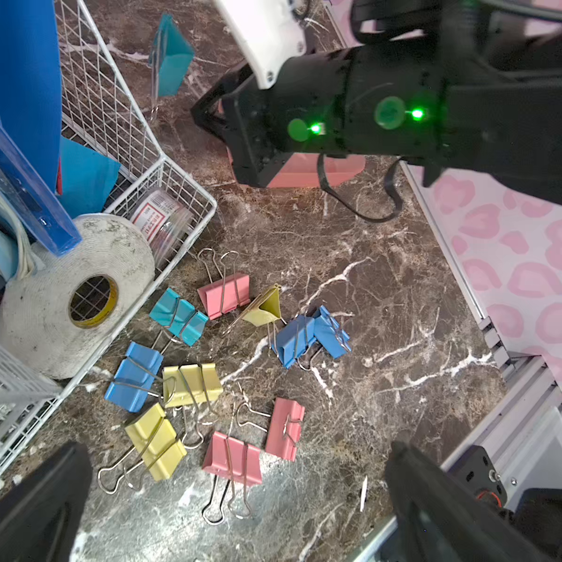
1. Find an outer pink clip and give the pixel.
(x=232, y=459)
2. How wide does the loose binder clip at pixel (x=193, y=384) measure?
54 mm
